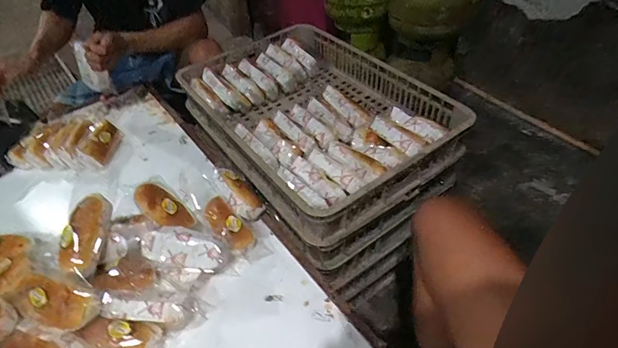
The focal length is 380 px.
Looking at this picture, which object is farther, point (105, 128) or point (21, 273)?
point (105, 128)

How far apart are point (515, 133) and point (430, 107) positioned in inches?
27.06

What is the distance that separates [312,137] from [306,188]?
0.537 feet

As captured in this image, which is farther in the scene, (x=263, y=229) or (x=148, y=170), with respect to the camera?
(x=148, y=170)

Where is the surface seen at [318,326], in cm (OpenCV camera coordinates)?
(1.6, 25.5, 63.7)

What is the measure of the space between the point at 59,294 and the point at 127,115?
67.6cm

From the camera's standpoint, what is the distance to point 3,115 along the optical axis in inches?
40.48

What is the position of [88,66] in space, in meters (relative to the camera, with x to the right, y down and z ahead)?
(-0.582, -0.282, 1.005)

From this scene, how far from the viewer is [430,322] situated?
0.609 m

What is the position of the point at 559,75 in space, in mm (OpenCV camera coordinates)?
(611, -240, 928)

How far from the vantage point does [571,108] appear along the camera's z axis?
1134 mm

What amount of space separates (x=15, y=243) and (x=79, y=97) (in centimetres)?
72.5

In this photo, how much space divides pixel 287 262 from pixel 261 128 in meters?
0.295

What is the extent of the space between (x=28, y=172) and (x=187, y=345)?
2.434ft

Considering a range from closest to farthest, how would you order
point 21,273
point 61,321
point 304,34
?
point 61,321 → point 21,273 → point 304,34

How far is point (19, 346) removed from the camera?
596 mm

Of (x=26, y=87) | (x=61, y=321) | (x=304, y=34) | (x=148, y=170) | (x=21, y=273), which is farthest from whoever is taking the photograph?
(x=26, y=87)

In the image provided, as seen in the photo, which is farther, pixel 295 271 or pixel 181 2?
pixel 181 2

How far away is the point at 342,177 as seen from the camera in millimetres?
701

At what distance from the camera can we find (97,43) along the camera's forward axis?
998 millimetres

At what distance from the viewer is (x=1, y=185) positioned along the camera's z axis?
100.2 centimetres

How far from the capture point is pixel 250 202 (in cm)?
76.9

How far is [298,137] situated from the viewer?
0.778m
